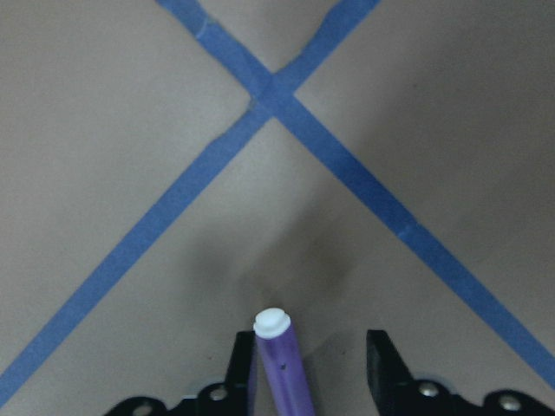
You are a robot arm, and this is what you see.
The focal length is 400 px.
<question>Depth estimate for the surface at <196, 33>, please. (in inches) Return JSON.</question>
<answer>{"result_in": 5.4}</answer>
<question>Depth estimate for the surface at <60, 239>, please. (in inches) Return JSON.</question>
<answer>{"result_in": 6.3}</answer>
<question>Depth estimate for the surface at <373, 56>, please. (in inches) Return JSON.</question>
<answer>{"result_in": 5.4}</answer>
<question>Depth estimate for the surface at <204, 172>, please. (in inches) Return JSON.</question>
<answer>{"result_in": 5.9}</answer>
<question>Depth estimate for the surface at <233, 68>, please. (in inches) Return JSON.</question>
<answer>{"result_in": 5.5}</answer>
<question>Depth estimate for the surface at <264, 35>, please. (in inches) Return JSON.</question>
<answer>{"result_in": 5.3}</answer>
